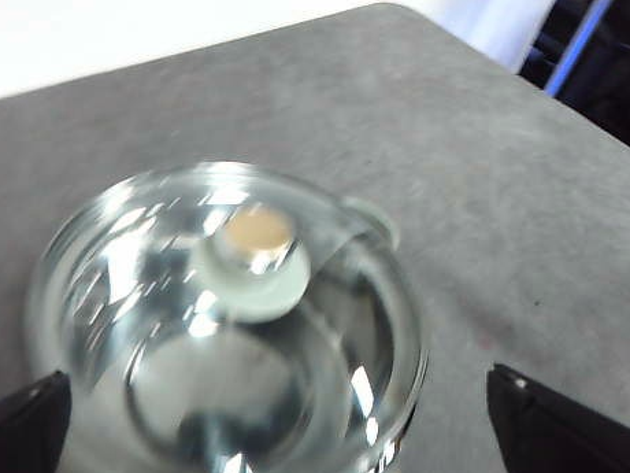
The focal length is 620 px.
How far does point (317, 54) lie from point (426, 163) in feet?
0.85

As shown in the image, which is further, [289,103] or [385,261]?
[289,103]

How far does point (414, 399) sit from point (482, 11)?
1212 mm

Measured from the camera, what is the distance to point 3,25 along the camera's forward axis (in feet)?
2.09

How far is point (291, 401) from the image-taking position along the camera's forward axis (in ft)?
1.58

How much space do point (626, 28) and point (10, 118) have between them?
1.30 meters

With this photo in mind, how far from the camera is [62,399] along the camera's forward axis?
0.12 m

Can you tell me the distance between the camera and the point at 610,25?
4.643 ft

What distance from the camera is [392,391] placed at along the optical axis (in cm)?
36.8

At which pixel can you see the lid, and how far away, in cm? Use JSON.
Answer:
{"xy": [229, 346], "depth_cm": 50.7}

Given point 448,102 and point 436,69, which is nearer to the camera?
point 448,102

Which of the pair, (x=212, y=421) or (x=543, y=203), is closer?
(x=212, y=421)

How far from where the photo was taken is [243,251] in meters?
0.33

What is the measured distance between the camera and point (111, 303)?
412 mm

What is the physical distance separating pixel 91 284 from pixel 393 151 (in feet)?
1.56

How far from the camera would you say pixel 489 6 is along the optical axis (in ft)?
4.55

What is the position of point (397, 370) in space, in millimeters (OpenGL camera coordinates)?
(51, -82, -381)

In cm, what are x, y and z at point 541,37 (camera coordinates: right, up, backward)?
(63.8, 56.0, -183.2)
